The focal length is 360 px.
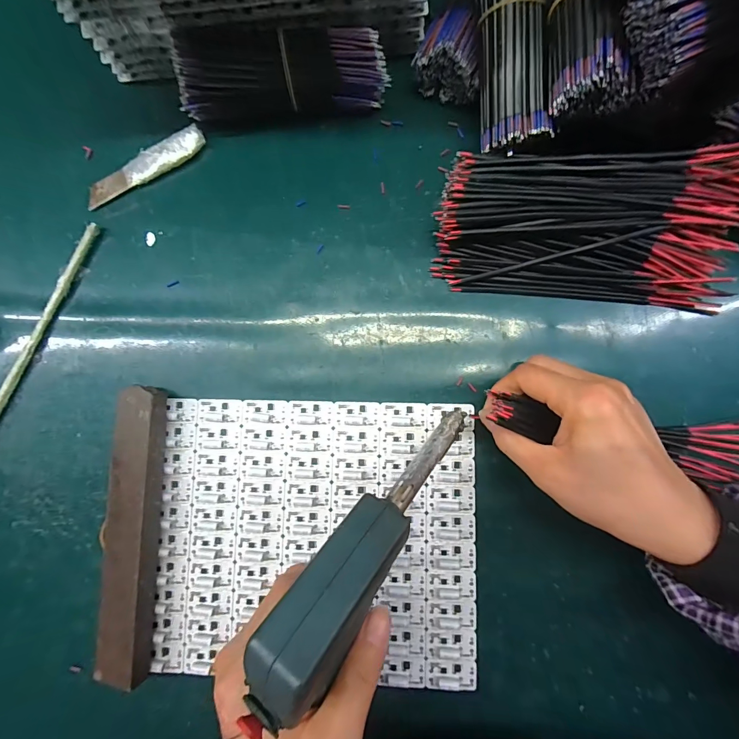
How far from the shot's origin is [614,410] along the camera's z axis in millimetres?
193

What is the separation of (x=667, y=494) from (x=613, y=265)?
162 mm

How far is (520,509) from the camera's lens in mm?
264

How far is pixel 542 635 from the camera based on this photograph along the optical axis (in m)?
0.256

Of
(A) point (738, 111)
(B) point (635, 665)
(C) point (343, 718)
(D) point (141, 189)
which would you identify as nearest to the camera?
(C) point (343, 718)

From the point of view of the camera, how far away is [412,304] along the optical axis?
0.926 ft

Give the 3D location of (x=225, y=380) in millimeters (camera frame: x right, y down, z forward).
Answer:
(-111, 9, 282)

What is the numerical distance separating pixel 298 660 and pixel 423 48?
364mm

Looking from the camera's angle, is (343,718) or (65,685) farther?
(65,685)

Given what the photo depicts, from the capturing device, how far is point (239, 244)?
28.9 cm

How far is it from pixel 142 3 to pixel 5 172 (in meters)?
0.177

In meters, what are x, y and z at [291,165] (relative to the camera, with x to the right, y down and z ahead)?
(-0.062, -0.162, 0.289)

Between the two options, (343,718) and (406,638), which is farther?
(406,638)

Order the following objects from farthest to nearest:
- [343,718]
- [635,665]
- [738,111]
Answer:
[635,665], [738,111], [343,718]

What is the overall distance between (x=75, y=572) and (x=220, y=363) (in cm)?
19.0

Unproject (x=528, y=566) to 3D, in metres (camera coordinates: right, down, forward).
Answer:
(0.114, 0.141, 0.261)

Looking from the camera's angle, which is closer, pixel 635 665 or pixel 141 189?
pixel 635 665

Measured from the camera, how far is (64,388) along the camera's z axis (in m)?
0.285

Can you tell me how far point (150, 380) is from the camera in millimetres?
285

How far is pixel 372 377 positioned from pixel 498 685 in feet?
0.763

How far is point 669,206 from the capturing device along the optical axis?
243 mm

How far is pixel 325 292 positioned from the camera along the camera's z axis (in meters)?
0.286

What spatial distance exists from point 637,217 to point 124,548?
42.2 cm
